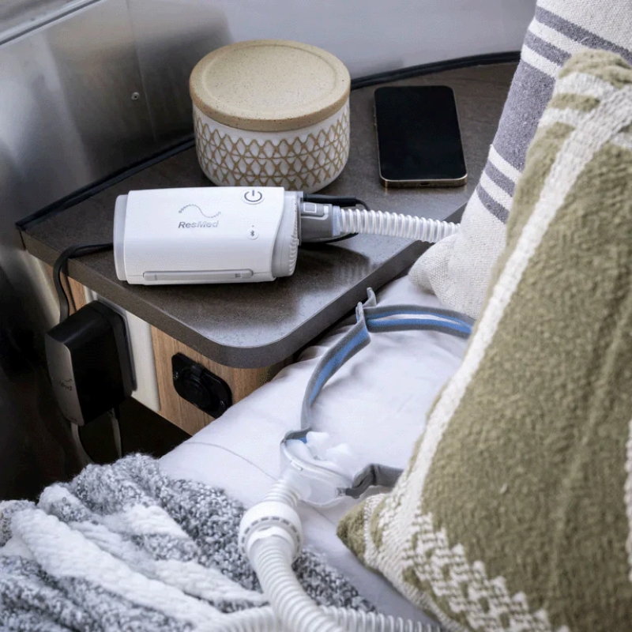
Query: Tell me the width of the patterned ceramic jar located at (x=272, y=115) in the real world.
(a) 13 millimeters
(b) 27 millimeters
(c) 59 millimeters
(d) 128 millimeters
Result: (d) 128 millimeters
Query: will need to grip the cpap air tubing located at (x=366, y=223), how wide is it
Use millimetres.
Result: 18 millimeters
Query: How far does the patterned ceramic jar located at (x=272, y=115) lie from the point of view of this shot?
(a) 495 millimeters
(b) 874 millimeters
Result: (b) 874 millimeters
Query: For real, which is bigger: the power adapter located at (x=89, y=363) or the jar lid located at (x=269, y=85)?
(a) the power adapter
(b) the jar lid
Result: (b) the jar lid
